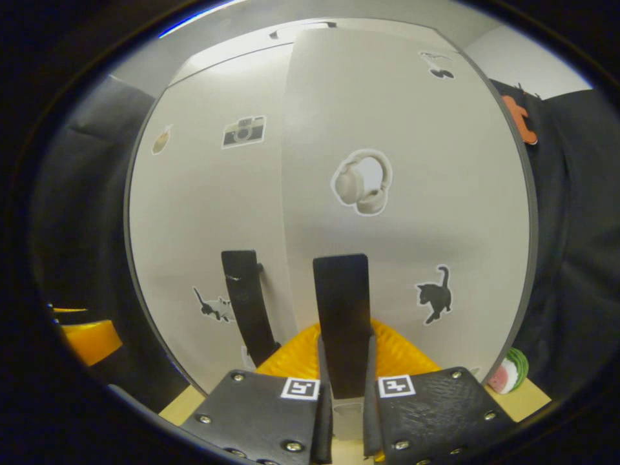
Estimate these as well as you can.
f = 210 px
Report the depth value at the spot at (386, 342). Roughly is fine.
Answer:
~4 inches
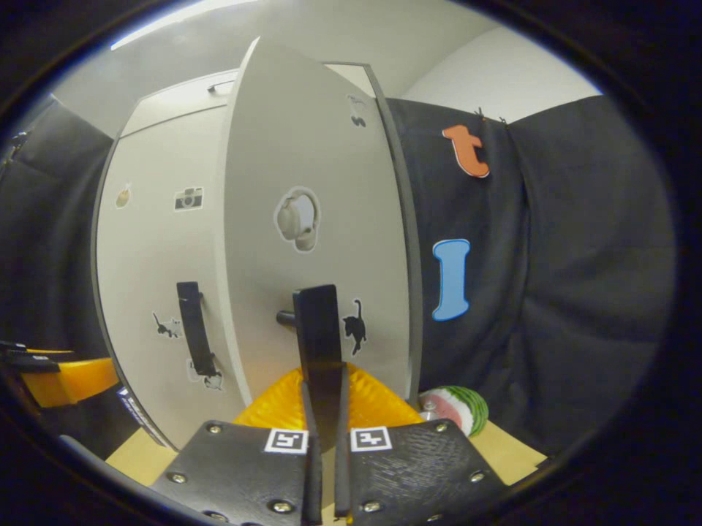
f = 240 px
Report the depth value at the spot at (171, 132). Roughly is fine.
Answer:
~9 inches
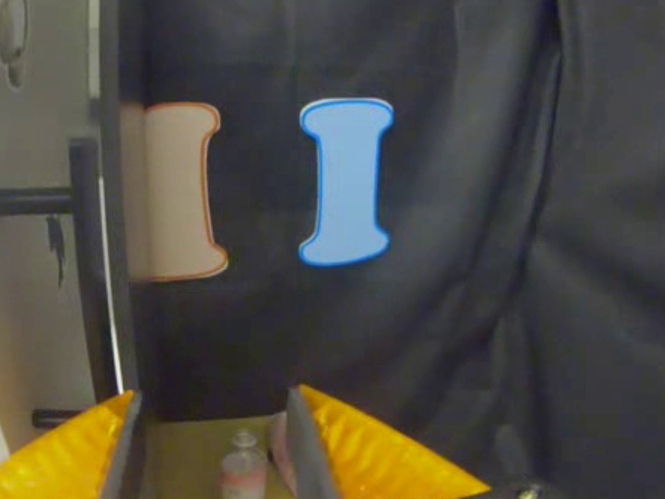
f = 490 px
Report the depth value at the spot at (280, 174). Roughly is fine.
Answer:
~30 inches
